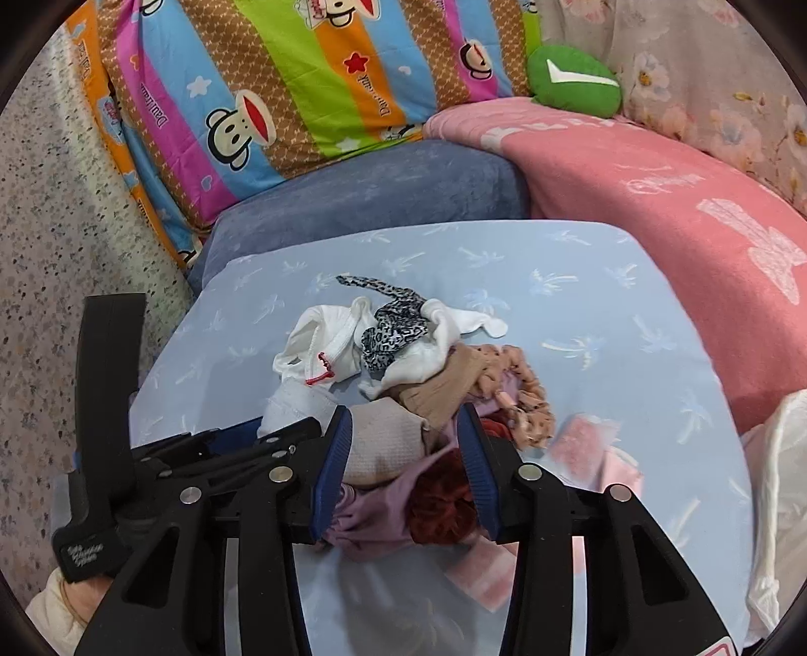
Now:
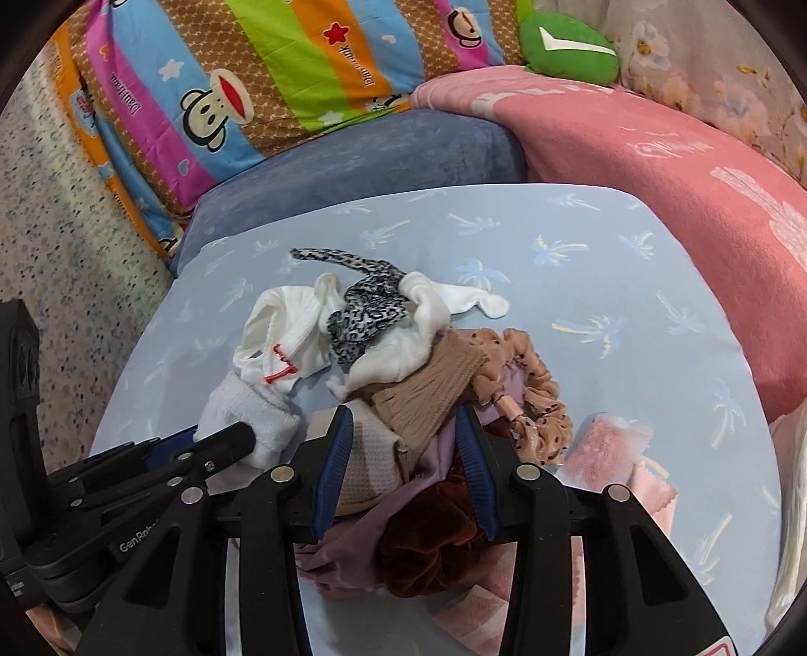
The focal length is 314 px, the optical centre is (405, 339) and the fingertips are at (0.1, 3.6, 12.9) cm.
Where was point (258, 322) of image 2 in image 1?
[302, 334]
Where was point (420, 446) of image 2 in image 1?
[440, 426]
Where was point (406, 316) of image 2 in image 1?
[427, 333]
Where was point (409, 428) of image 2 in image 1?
[432, 414]
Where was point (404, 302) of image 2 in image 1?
[426, 322]
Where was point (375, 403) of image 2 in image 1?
[402, 399]
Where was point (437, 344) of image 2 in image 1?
[450, 356]
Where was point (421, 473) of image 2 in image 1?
[440, 446]
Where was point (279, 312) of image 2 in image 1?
[320, 326]
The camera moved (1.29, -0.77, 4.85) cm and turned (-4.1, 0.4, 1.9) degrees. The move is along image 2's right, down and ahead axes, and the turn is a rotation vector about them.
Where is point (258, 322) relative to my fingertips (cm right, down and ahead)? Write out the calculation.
Match in image 1: (302, 334)
Lens distortion: too large to triangulate
Depth by eye ≈ 19.6 cm
Right of the camera ≈ -10.0 cm
Down from the camera ≈ -1.2 cm
From the fingertips = (right, down, depth) - fingertips = (-10.0, -1.2, 19.6) - (0.1, 3.6, 12.9) = (-10.1, -4.8, 6.7) cm
Is that point where the fingertips would close? no
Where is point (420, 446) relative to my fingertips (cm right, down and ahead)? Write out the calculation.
Match in image 1: (440, 426)
Lens distortion: small
Corrected for the turn = (440, 426) rotated by (4.1, -0.4, -1.9) degrees = (440, 401)
Parallax in y = 401 - 446 = -45 px
Pixels from centre = 401 - 339 = 62 px
Depth = (focal length · move down - pixels from centre · move ahead) / parallax = (314 · (-0.77) - 62 · 4.85) / (-45) = (-241.78 - 300.7) / (-45) = -542.48 / (-45) = 12.1 cm
Right of the camera ≈ 0.6 cm
Down from the camera ≈ 4.3 cm
From the fingertips = (right, down, depth) - fingertips = (0.6, 4.3, 12.1) - (0.1, 3.6, 12.9) = (0.5, 0.7, -0.8) cm
Is that point where the fingertips would close? yes
